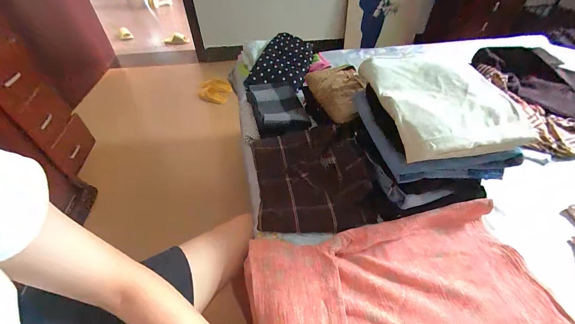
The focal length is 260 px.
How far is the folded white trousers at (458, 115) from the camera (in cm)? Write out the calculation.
Edge pixels: (359, 66), (535, 138)
Real size ~ 37.9 cm
Apparent size = sqrt((535 - 359)**2 + (138 - 66)**2) = 190 px
Distance = focal length * real size / apparent size = 260 * 37.9 / 190 = 51.9 cm
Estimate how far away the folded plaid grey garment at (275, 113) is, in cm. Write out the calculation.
Edge pixels: (256, 125), (309, 115)
Real size ~ 16.2 cm
Apparent size = sqrt((309 - 256)**2 + (125 - 115)**2) = 54 px
Distance = focal length * real size / apparent size = 260 * 16.2 / 54 = 78.0 cm
